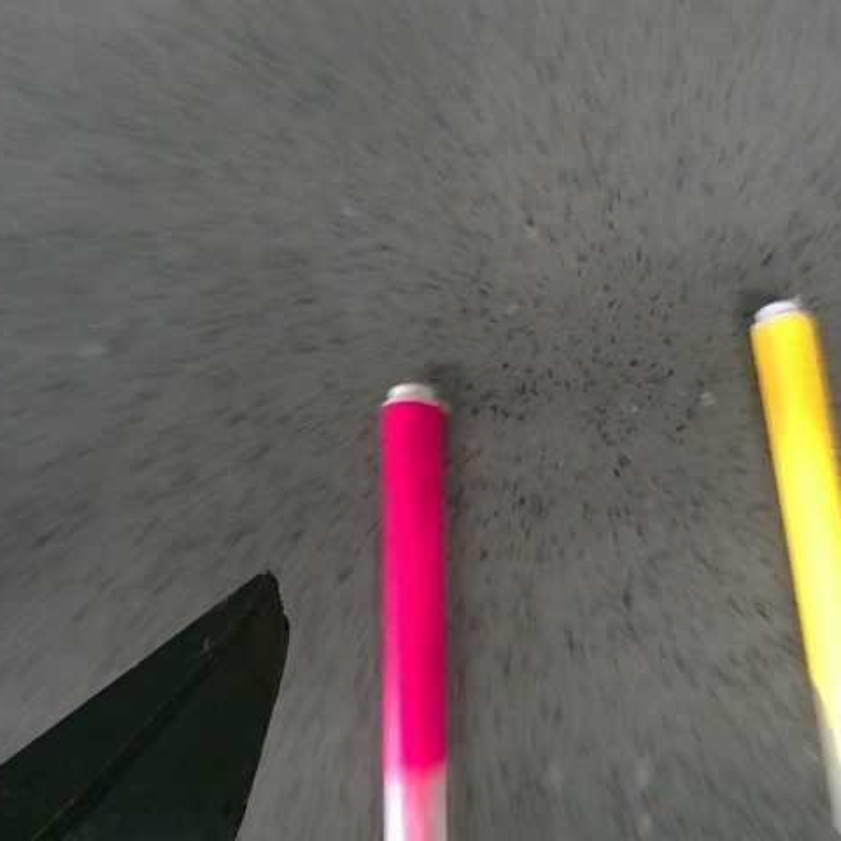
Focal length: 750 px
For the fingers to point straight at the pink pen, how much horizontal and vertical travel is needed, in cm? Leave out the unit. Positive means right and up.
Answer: [-3.6, -6.1]
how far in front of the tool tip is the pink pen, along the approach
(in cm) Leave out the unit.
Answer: 6.5
